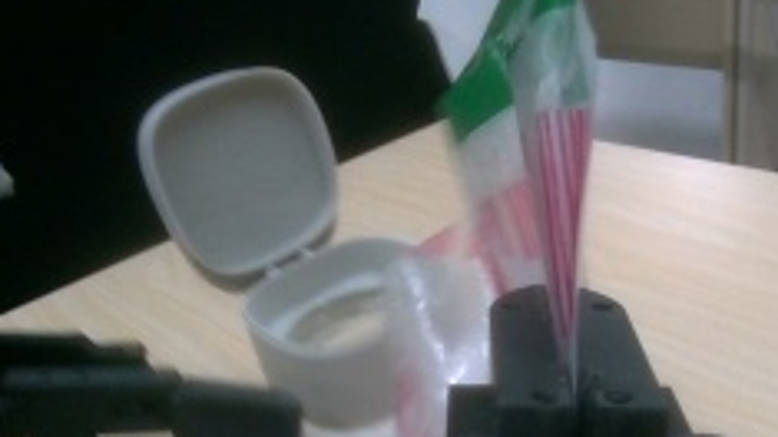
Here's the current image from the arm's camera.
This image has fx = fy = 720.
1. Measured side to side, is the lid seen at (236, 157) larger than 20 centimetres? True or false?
false
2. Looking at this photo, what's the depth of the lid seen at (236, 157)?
28.4 centimetres
